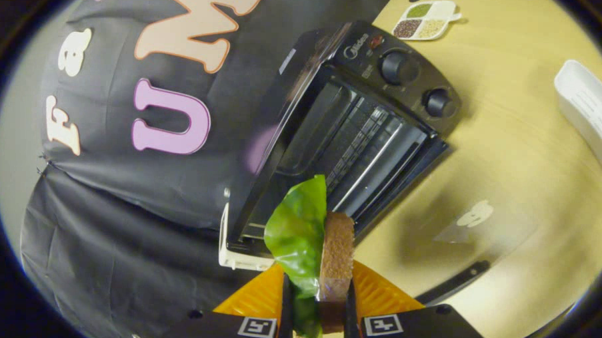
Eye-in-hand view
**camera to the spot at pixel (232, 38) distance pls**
roughly 19.0 in

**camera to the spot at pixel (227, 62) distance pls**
roughly 21.0 in

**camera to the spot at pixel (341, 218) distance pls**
roughly 4.6 in

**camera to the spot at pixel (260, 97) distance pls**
roughly 25.0 in

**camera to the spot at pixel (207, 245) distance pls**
roughly 32.7 in

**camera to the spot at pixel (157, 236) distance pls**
roughly 29.8 in

